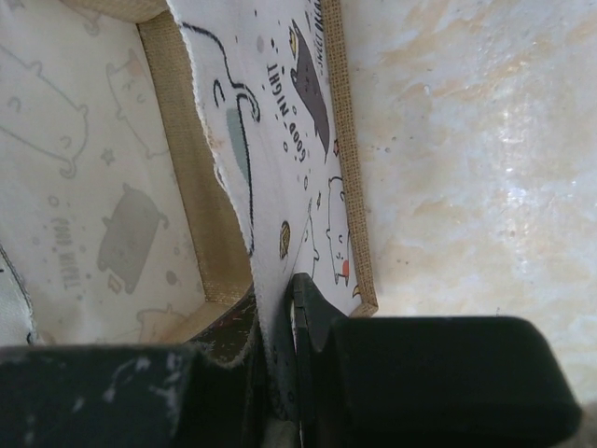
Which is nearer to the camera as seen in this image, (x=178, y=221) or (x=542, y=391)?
(x=542, y=391)

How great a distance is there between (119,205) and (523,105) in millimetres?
235

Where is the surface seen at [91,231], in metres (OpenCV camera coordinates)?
(-0.114, 0.002, 0.200)

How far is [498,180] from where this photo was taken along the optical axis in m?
0.21

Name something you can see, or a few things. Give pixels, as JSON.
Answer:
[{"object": "canvas bag", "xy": [298, 112]}]

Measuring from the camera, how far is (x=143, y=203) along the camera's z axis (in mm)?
234

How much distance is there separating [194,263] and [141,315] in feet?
0.20

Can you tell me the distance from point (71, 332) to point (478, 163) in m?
0.24

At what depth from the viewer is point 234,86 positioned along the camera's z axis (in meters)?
0.09

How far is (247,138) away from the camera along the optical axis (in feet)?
0.32

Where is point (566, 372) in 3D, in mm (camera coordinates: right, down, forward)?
(178, 97, 240)

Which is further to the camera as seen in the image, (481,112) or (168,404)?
(481,112)

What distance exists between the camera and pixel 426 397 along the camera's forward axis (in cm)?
3.1

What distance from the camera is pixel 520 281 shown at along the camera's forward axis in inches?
8.96

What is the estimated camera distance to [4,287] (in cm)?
16.0

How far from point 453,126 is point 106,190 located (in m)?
0.20

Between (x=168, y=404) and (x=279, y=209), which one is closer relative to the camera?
(x=168, y=404)

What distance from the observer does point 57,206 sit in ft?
0.60
